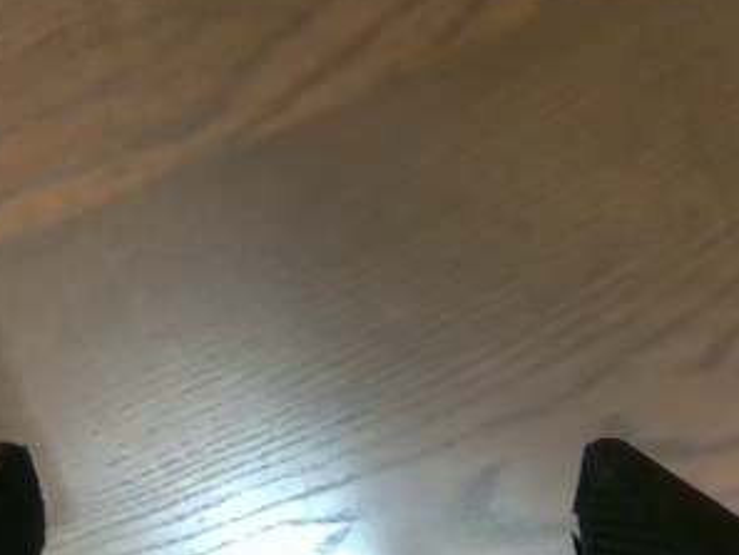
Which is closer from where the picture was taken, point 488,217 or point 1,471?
point 1,471

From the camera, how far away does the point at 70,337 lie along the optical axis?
1.183 ft

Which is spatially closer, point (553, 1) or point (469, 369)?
point (553, 1)

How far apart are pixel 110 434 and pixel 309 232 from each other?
131 mm

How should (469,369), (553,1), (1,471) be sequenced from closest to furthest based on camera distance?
1. (1,471)
2. (553,1)
3. (469,369)

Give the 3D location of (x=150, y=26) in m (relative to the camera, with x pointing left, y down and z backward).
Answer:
(0.096, -0.110, -0.339)

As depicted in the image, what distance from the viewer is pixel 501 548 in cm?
39.2

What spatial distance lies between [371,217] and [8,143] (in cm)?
16.6

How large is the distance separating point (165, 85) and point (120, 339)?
11.7cm

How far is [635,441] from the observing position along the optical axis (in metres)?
0.39

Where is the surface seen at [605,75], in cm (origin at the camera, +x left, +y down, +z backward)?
(-10.3, -8.9, -35.7)

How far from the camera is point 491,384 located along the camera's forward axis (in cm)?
37.8

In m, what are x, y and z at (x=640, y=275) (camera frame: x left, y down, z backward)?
(-0.120, -0.002, -0.374)

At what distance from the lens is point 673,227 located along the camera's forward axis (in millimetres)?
371

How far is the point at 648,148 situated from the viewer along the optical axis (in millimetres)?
364

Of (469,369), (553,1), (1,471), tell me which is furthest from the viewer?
(469,369)

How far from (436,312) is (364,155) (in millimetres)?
78

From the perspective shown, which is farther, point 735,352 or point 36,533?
point 735,352

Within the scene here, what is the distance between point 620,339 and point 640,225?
52mm

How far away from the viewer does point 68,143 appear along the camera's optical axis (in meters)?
0.34

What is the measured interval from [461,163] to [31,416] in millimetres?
228

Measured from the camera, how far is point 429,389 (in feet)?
1.24

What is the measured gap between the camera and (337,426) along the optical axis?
0.38m
